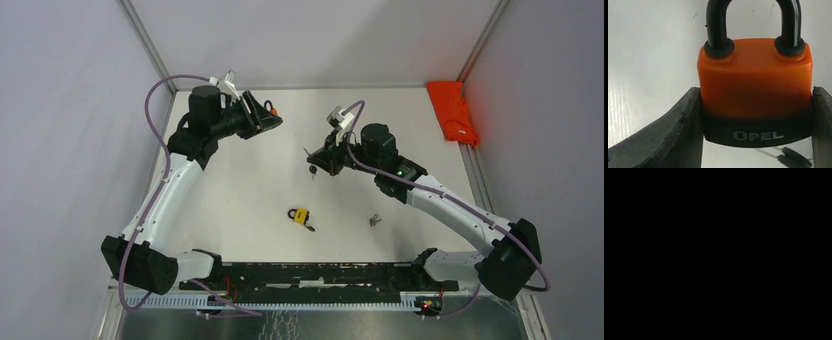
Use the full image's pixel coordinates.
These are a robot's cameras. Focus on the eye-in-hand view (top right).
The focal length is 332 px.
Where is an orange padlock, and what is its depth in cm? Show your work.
Location: (755, 80)
Opposite edges: (697, 60), (812, 58)
Apparent span = √((812 - 697)² + (60 - 58)²) = 115 px
Physical span ≈ 4.1 cm
Depth = focal length · physical span / apparent span = 332 · 4.1 / 115 = 11.8 cm
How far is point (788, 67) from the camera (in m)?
0.116
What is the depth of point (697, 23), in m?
0.419
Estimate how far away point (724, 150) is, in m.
0.466
